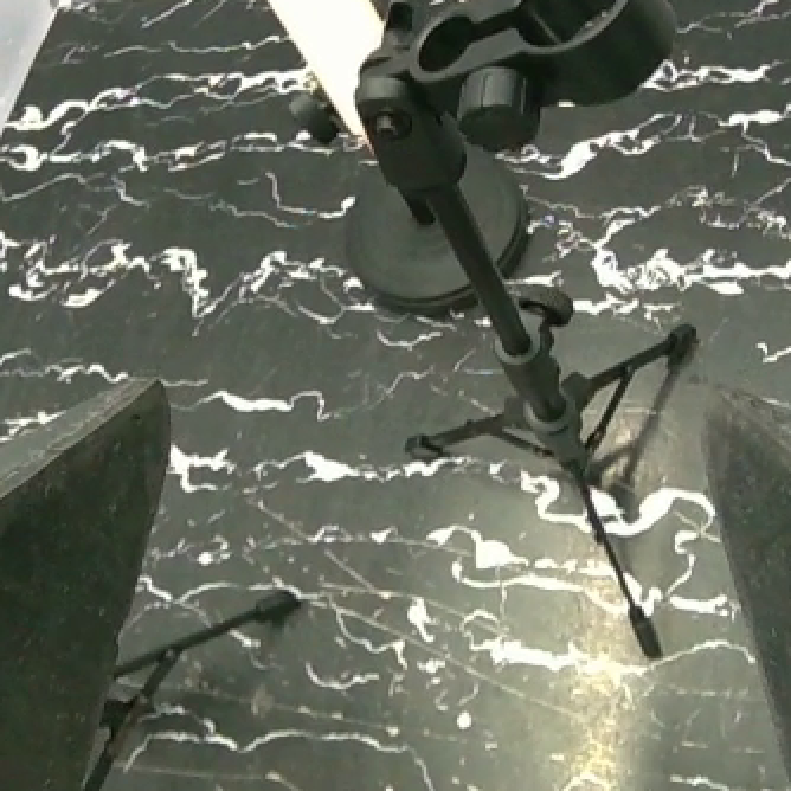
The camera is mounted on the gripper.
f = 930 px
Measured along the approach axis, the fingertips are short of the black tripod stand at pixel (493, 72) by 8 cm.
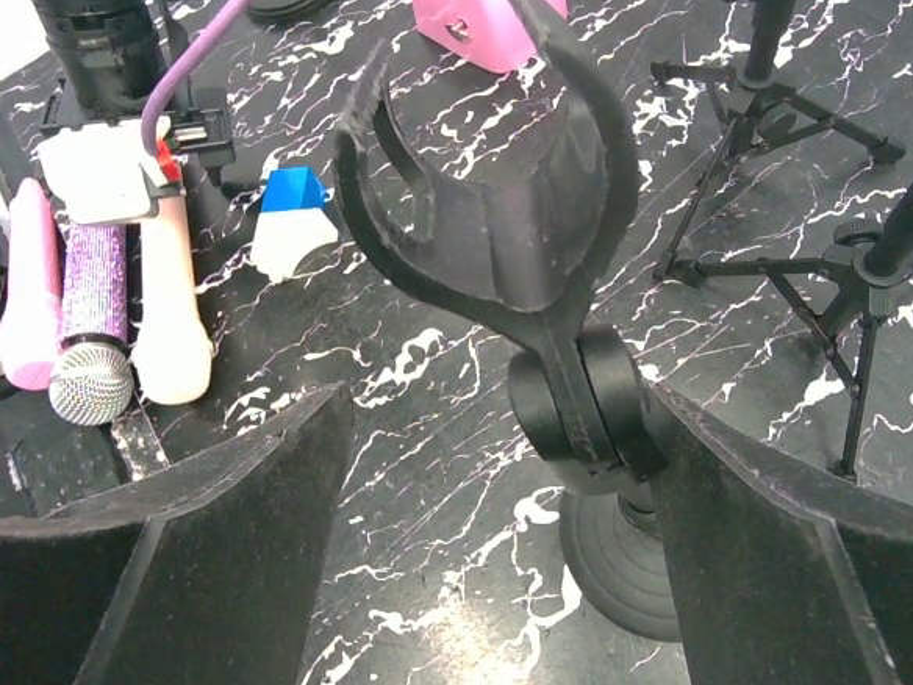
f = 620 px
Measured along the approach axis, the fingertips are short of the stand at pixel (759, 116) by 23 cm.
